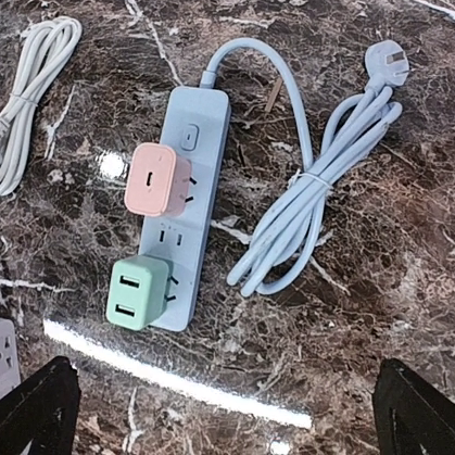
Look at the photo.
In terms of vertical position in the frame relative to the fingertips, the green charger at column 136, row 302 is further up.
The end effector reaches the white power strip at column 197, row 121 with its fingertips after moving 2.2 centimeters left, 2.3 centimeters up and 19.3 centimeters forward.
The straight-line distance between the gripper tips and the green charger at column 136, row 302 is 12.5 centimeters.
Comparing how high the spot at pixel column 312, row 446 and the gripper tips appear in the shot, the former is lower.
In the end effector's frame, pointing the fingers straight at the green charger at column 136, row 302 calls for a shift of 5.4 centimeters left and 5.8 centimeters down.
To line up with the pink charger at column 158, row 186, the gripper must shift left.
